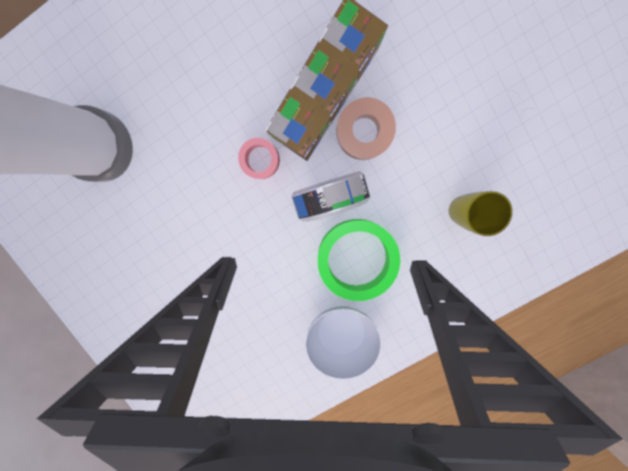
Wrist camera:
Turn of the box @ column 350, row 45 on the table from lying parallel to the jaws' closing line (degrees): 57
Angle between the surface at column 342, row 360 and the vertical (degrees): 40
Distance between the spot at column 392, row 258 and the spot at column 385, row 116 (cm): 16.9
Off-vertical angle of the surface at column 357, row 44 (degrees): 90
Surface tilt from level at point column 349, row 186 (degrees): 29
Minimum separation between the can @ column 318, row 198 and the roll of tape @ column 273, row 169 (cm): 3.8
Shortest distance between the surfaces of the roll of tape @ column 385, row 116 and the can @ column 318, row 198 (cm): 2.0
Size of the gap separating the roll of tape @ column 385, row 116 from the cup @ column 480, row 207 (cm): 10.4
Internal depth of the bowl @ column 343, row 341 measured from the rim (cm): 3.2
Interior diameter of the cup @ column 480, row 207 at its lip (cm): 4.5
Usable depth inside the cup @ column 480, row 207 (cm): 5.6
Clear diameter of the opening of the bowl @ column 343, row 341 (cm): 9.3
